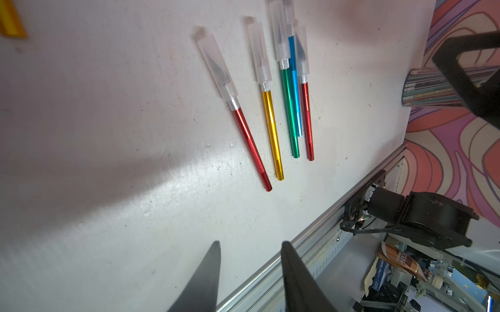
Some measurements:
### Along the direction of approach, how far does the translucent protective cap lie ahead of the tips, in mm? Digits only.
72

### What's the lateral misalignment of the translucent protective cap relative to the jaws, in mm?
24 to the left

